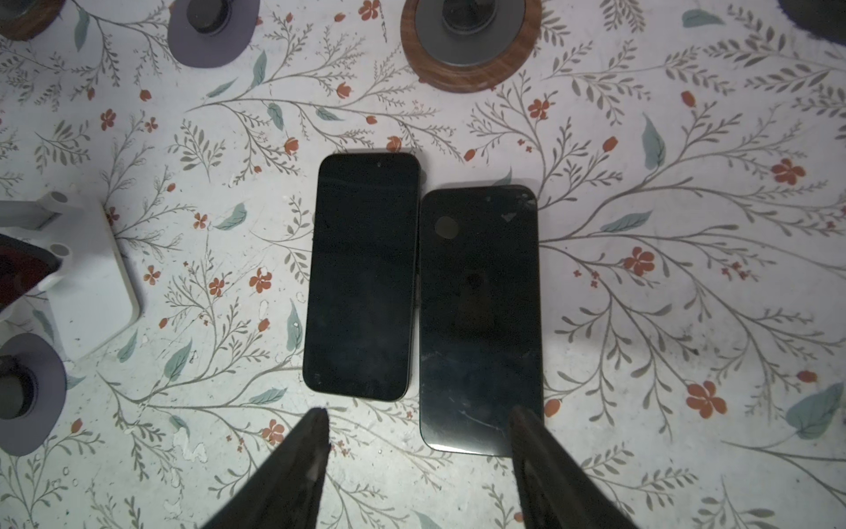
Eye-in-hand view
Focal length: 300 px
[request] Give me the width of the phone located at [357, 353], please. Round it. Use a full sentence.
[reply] Side to side, the width of the phone located at [357, 353] is about 0.07 m.
